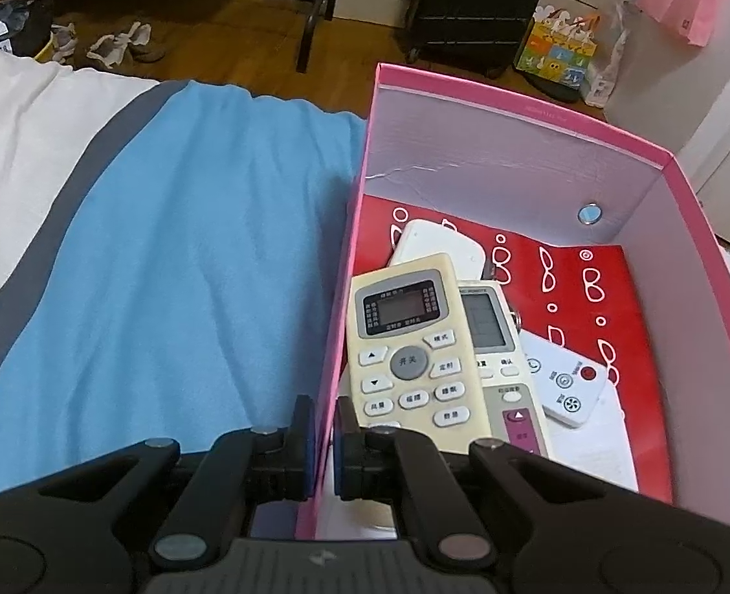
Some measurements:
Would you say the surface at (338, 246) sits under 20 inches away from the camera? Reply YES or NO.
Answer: YES
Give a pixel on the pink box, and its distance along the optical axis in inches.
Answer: (715, 309), 8.4 inches
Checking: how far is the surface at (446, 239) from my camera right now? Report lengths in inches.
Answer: 10.9 inches
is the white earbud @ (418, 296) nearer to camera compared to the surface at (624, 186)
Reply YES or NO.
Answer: not found
